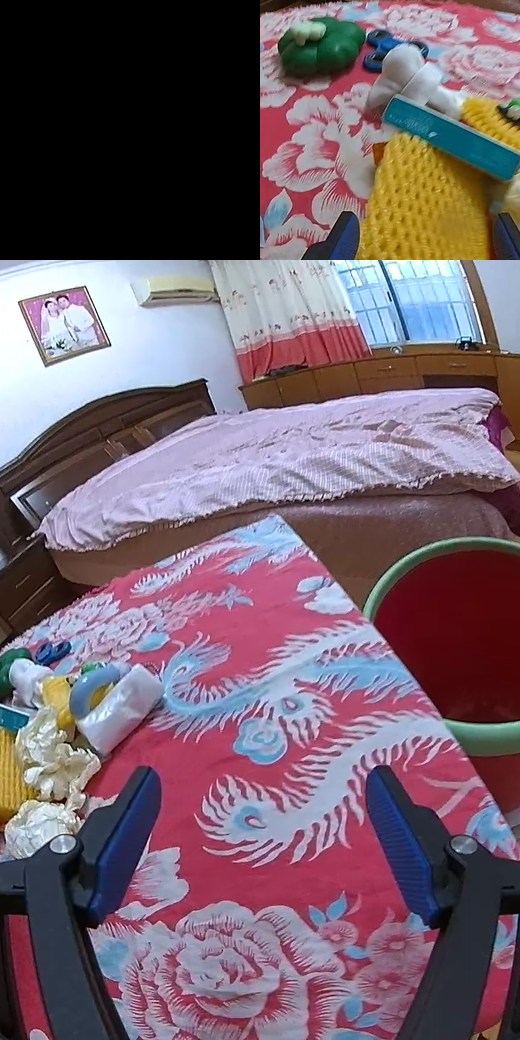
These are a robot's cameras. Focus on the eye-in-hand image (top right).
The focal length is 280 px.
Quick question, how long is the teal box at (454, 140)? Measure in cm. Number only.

9

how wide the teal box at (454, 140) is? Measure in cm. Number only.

2

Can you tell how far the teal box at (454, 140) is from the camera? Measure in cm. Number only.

17

